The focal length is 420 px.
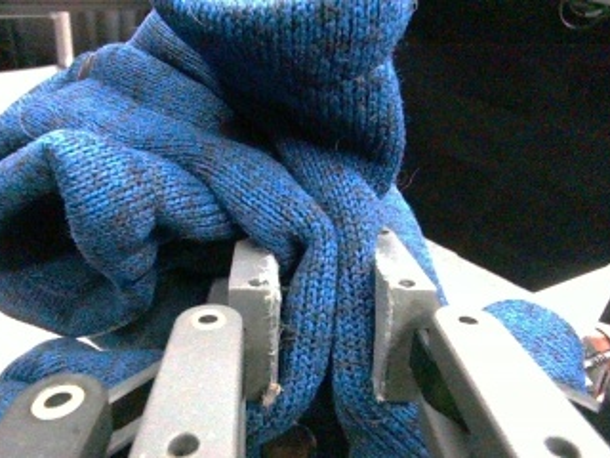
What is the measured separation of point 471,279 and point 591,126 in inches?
21.23

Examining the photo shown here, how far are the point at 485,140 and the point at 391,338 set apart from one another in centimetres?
109.2

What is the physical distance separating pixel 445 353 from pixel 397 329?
0.043 feet

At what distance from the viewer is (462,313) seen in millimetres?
76

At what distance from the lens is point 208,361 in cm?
6.0

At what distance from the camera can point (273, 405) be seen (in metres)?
0.082

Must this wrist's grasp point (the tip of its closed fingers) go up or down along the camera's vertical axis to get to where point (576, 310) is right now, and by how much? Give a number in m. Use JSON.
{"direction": "down", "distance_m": 0.056}

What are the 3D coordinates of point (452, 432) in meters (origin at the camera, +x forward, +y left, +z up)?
(0.068, -0.024, -0.033)

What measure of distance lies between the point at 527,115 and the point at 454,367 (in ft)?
3.497

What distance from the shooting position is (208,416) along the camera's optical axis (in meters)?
0.051

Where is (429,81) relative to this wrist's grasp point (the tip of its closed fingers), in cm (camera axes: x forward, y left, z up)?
(101.6, -33.0, 40.3)

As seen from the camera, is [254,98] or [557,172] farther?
[557,172]

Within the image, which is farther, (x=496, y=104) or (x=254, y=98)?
(x=496, y=104)

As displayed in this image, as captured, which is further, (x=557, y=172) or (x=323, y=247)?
(x=557, y=172)

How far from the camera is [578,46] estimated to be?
34.39 inches

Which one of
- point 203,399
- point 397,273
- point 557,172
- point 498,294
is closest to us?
point 203,399

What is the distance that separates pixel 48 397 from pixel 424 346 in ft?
0.199

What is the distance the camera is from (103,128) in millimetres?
87

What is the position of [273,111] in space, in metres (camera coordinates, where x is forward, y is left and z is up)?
(0.095, 0.007, 0.027)

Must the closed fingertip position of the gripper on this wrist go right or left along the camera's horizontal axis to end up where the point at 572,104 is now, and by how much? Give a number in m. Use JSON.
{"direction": "right", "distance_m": 0.559}

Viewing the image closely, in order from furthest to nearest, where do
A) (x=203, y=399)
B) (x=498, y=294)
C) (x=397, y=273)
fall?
(x=498, y=294)
(x=397, y=273)
(x=203, y=399)

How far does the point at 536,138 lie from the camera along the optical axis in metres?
0.970

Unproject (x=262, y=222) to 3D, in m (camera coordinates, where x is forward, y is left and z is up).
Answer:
(0.086, 0.009, 0.001)

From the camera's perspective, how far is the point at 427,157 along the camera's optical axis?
3.894 ft

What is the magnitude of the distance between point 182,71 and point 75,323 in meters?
0.067

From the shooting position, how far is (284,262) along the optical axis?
0.090 metres

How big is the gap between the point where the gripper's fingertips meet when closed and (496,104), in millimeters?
1056
